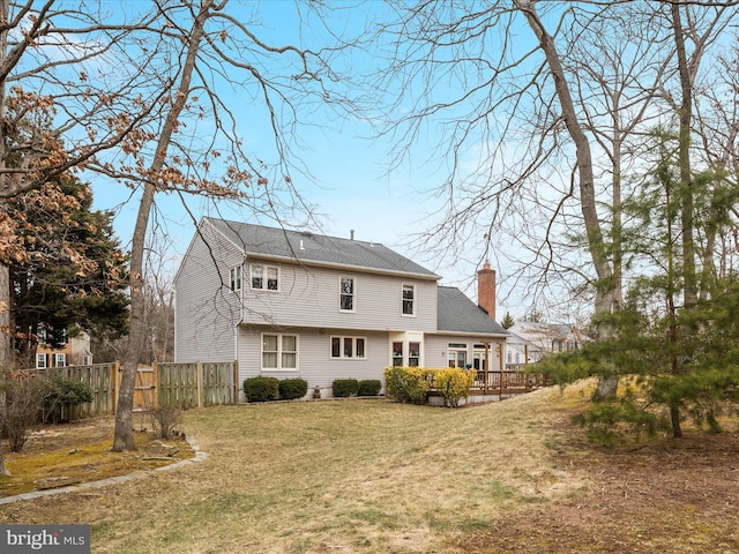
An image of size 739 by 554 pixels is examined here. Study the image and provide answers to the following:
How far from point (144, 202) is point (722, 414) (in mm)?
9346

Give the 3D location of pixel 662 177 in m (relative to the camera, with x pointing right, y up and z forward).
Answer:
(3.59, 1.23, 7.09)

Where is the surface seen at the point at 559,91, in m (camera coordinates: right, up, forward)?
(3.51, 3.42, 10.68)

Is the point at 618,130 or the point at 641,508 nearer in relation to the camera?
the point at 641,508

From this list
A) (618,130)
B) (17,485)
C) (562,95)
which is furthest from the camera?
(618,130)

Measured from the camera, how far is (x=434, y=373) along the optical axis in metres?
21.8

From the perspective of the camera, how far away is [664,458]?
6.50 m

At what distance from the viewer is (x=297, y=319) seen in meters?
22.7

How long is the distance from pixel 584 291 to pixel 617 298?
2.01ft

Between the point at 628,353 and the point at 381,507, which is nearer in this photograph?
the point at 381,507

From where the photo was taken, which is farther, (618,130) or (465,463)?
(618,130)

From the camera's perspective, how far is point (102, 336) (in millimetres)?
23500

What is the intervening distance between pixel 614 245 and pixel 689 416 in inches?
88.7

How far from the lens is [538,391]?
12.8 m

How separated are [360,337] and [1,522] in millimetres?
19451

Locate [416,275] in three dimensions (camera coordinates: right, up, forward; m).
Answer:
(2.11, 0.08, 26.08)

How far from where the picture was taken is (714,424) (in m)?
6.66

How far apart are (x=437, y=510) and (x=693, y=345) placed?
357 centimetres

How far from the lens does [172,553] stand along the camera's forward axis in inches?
197

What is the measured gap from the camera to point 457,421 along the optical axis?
10.8m

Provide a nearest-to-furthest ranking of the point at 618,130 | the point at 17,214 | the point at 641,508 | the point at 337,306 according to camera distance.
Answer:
the point at 641,508 < the point at 17,214 < the point at 618,130 < the point at 337,306

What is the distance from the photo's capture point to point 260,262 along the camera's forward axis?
71.7 feet

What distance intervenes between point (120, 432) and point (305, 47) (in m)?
7.48
